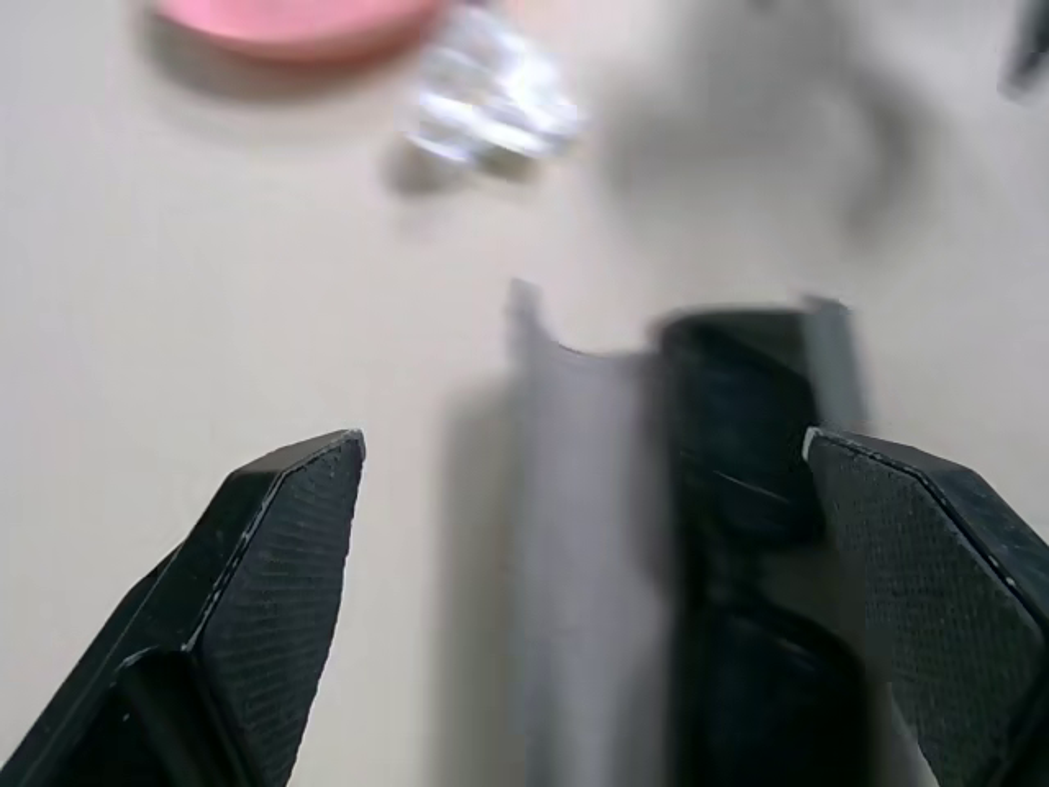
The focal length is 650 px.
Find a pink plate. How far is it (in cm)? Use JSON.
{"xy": [256, 25], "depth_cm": 27.4}
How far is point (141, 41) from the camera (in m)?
0.30
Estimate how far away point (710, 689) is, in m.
0.15
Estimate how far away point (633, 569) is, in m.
0.17
